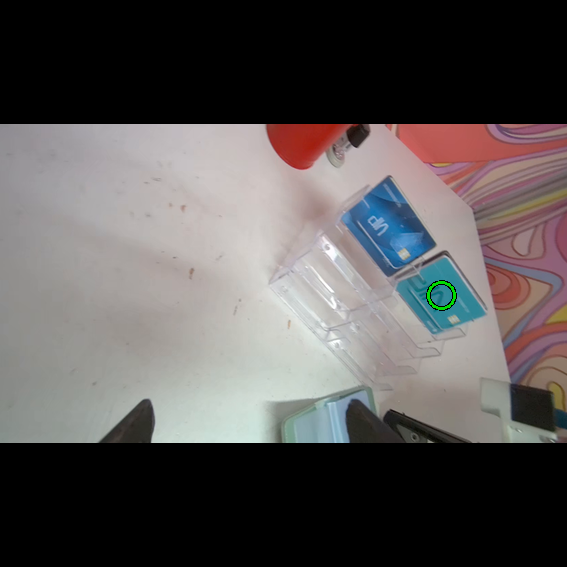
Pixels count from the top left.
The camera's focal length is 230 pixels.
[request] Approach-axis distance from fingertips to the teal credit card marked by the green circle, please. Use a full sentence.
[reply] Moving straight along its axis, the tool tip reaches the level of the teal credit card marked by the green circle after 158 mm.
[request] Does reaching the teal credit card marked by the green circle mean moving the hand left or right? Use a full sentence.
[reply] For alignment with the teal credit card marked by the green circle, the direction of travel is right.
